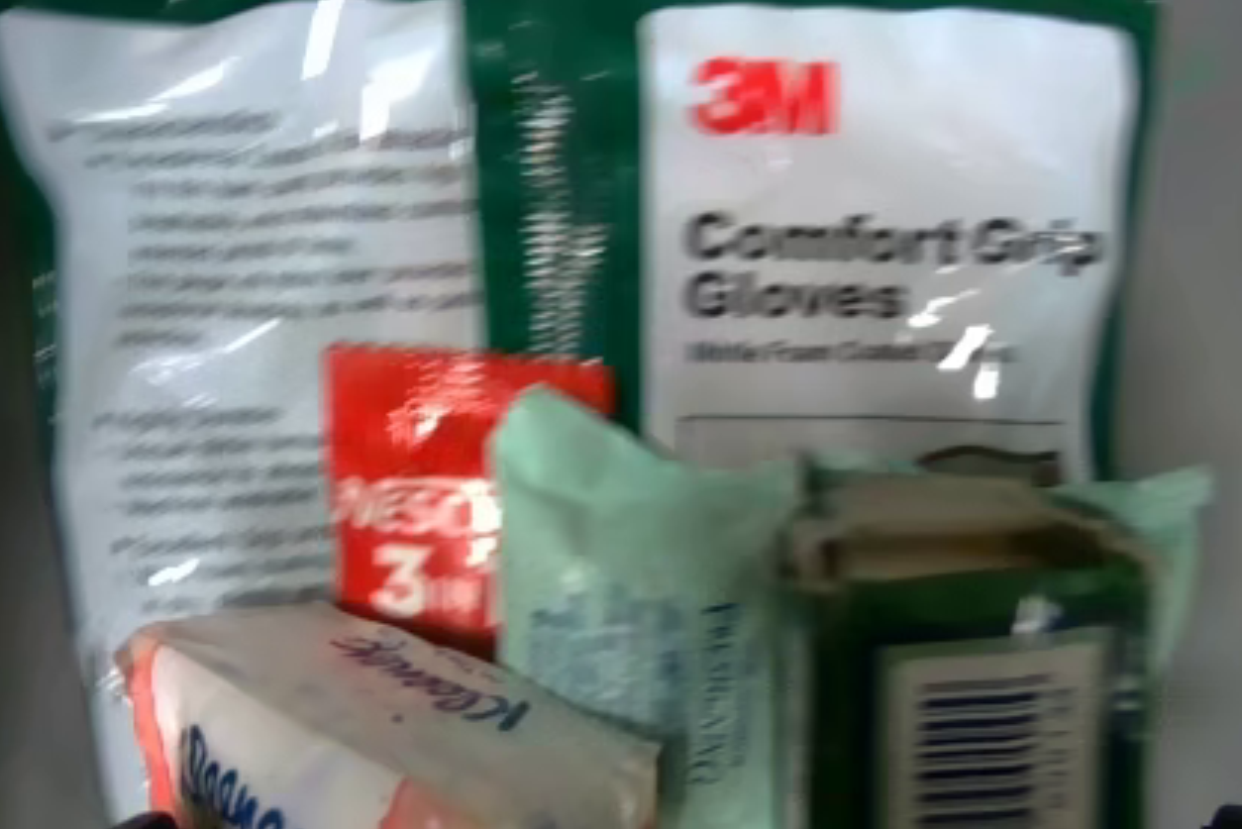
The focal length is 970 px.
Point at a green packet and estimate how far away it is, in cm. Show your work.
Position in the image: (812, 167)
Endpoints: (485, 233), (1130, 233)
Size in pixels = 1130 − 485 = 645 px
Physical size ≈ 8.0 cm
Depth = focal length × physical size ÷ size in pixels = 970 × 8.0 ÷ 645 = 12.0 cm
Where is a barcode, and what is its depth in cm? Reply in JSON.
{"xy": [979, 714], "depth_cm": 7.2}
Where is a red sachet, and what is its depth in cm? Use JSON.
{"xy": [417, 399], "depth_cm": 11.5}
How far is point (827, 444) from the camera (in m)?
0.120
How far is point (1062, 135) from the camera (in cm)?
11.6
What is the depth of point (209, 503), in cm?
11.9
